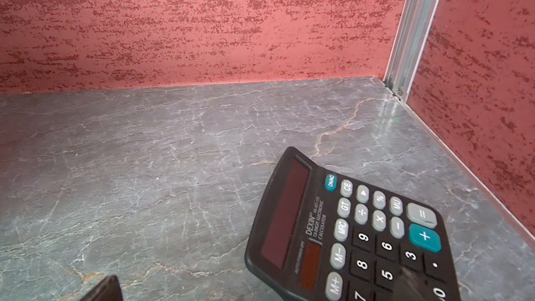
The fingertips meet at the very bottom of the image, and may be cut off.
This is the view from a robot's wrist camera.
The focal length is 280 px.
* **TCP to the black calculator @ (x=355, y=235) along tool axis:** 9.5 centimeters
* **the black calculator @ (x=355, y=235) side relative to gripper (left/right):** right
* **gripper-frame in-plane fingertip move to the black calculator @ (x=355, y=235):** 7.6 centimeters to the right and 6.9 centimeters down
